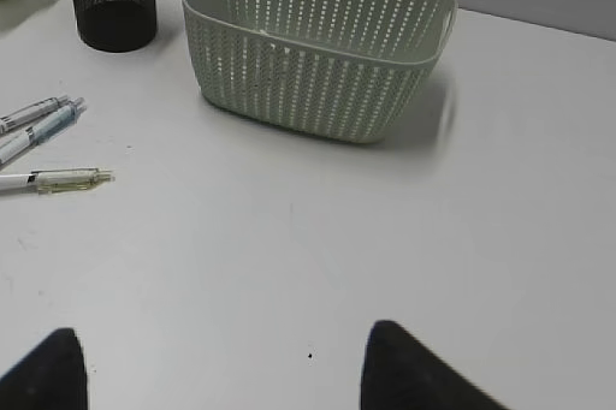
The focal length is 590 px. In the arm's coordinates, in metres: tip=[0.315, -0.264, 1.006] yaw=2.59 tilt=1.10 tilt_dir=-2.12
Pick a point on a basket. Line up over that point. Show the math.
Basket: pixel (323, 59)
Spot straight below the gripper: below the image
Offset right in the image ~ 0.076 m
Offset up in the image ~ 0.318 m
Image right, in the arm's axes = (cos(yaw), sin(yaw)) = (cos(2.59), sin(2.59)) = (-0.852, 0.524)
Image up, in the arm's axes = (-sin(yaw), cos(yaw)) = (-0.524, -0.852)
Move = offset right * image right + offset up * image up = 0.076 * (-0.852, 0.524) + 0.318 * (-0.524, -0.852) = (-0.231, -0.231) m
Goal = tip + move = (0.315, -0.264) + (-0.231, -0.231) = (0.084, -0.495) m
Length of the move = sqrt((-0.231)**2 + (-0.231)**2) = 0.327 m
Lined up to begin with (within 0.02 m)? 0.327 >= 0.02, so no
